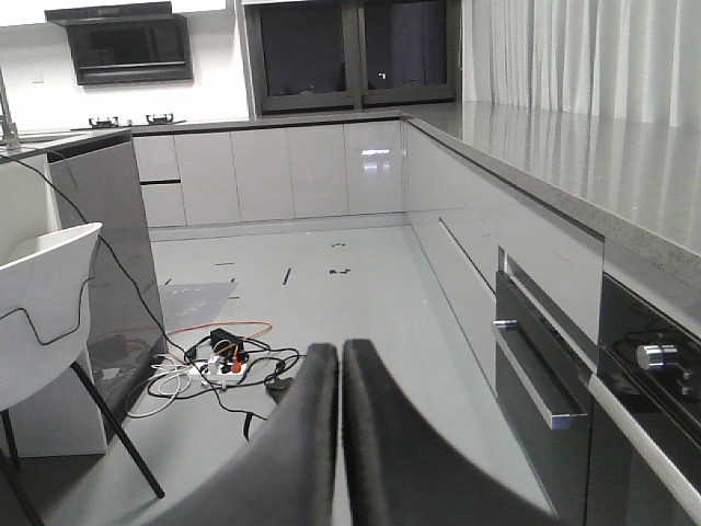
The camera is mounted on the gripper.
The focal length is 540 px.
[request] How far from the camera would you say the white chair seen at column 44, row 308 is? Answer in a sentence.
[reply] The depth is 1.10 m.
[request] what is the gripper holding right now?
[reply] it isn't holding anything.
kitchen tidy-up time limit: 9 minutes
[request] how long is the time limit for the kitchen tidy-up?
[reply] the time limit is 9 minutes.
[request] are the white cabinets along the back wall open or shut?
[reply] the white cabinets along the back wall are shut.
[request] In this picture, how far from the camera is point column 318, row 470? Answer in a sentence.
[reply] That's 0.07 m.
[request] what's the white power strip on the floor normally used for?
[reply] it's used to plug several electrical devices into one outlet.
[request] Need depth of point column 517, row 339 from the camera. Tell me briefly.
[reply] Estimated at 1.35 m.
